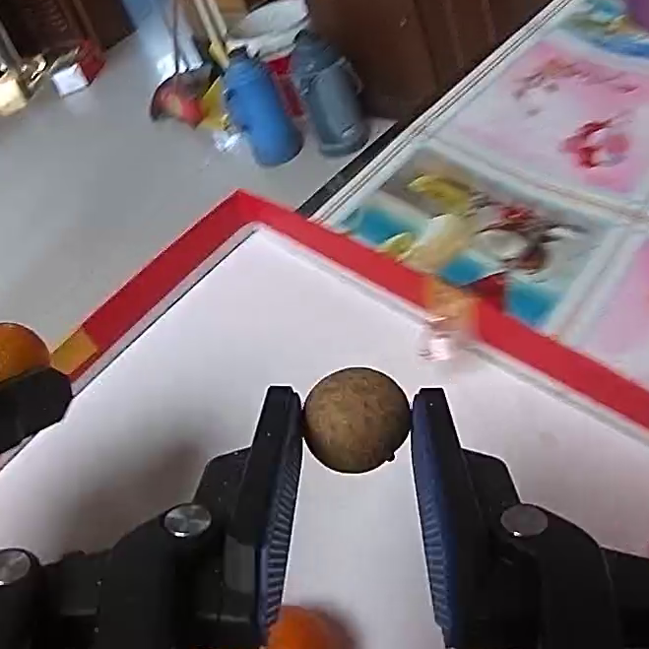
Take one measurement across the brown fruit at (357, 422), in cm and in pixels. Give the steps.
Actual size ≈ 2.2 cm
Edges: (357, 366), (357, 474)
Size in the image = 474 − 366 = 108 px
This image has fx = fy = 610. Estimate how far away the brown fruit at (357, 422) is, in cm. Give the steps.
Depth = focal length × actual size ÷ size in the image = 610 × 2.2 ÷ 108 = 12.4 cm
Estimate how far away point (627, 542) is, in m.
0.176
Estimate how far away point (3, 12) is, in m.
3.474
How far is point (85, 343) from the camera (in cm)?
27.8
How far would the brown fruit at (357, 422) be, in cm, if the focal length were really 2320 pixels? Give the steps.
Depth = focal length × actual size ÷ size in the image = 2320 × 2.2 ÷ 108 = 47.3 cm
